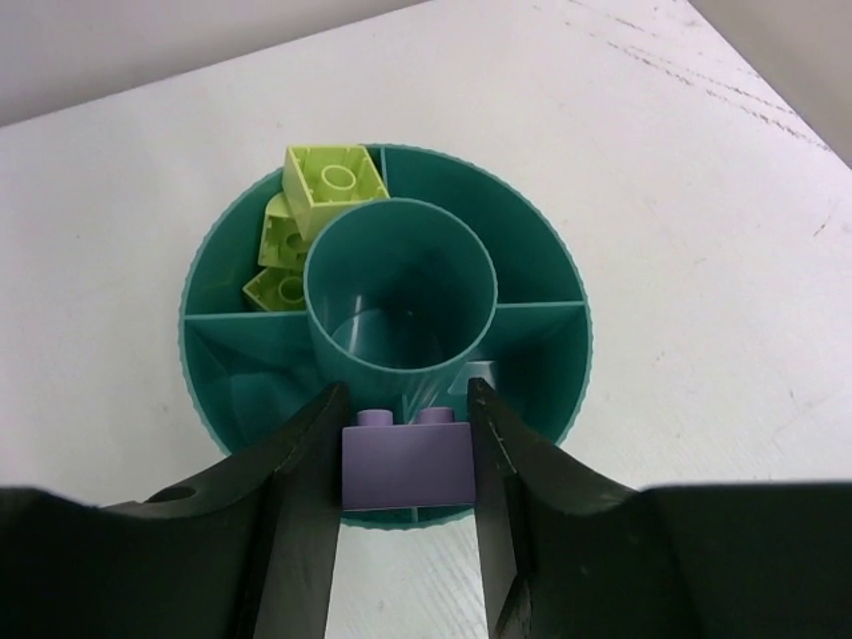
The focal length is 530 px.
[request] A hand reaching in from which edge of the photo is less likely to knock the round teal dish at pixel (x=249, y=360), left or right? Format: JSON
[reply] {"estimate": "right"}
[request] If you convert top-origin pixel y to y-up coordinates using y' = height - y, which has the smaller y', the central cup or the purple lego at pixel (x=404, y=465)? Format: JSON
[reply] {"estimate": "the purple lego"}
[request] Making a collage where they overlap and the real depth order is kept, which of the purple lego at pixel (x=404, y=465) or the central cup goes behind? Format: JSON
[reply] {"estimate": "the central cup"}
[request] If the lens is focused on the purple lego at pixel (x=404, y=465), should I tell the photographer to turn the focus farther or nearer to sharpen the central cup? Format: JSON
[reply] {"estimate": "farther"}
